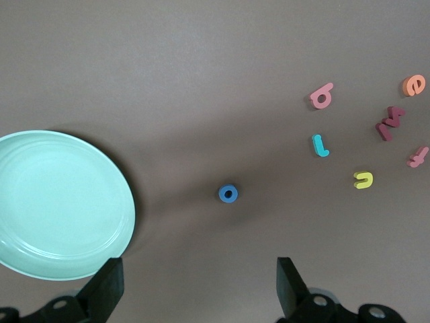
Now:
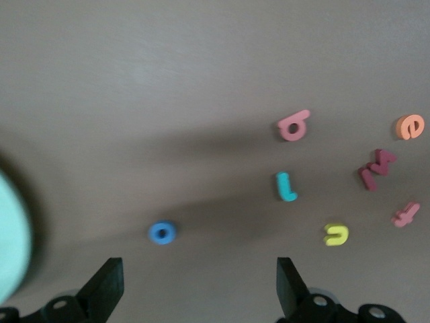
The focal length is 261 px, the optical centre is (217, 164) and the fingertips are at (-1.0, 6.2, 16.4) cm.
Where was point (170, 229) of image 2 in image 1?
[234, 190]
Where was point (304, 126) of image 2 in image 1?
[330, 96]
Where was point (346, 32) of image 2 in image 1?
[355, 17]
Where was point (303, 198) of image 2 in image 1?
[334, 153]
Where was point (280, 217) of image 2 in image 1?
[317, 170]
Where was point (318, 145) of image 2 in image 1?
[342, 109]
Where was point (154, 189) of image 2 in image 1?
[220, 158]
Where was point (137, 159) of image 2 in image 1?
[205, 136]
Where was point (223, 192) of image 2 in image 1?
[272, 155]
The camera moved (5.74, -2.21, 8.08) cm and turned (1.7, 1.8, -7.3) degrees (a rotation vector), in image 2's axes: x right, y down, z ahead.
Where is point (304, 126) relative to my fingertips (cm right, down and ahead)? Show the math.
Same point in image 1: (330, 96)
Lens distortion: small
Corrected for the turn = (330, 96) rotated by (-1.7, -1.8, 7.3) degrees = (327, 119)
Disparity in x = 327 - 304 = 23 px
Pixels from centre = 327 - 217 = 110 px
Depth = (focal length * move right - pixels from centre * move ahead) / disparity = (261 * 5.74 - 110 * 8.08) / 23 = (1498.14 - 888.8) / 23 = 609.34 / 23 = 26.5 cm
Right of the camera ~ 9.0 cm
Down from the camera ~ -3.8 cm
Offset = (right, down, depth) - fingertips = (9.0, -3.8, 26.5) - (-1.0, 6.2, 16.4) = (10.0, -10.0, 10.1) cm
If I closed now, would that point be between the fingertips? no
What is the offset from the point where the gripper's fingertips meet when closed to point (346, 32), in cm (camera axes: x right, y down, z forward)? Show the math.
Same point in image 1: (355, 17)
Lens distortion: small, but the point shifts too little to triangulate reliably
Depth by eye ~ 24.6 cm
Right of the camera ~ 12.3 cm
Down from the camera ~ -12.6 cm
Offset = (right, down, depth) - fingertips = (12.3, -12.6, 24.6) - (-1.0, 6.2, 16.4) = (13.3, -18.8, 8.2) cm
If I closed now, would that point be between the fingertips? no
